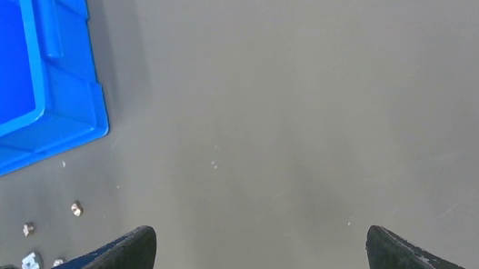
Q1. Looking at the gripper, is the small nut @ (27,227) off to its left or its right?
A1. Left.

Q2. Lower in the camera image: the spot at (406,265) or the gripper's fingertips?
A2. The spot at (406,265).

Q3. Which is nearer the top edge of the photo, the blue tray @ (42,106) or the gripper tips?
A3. The blue tray @ (42,106).

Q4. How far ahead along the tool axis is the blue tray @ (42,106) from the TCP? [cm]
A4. 15.7 cm.

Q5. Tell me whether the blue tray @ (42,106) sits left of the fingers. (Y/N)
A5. Y.

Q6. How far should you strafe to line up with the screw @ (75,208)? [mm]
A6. 201 mm left.

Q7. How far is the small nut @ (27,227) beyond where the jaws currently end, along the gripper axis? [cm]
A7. 13.5 cm.

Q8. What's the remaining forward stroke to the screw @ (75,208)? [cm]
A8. 14.2 cm.

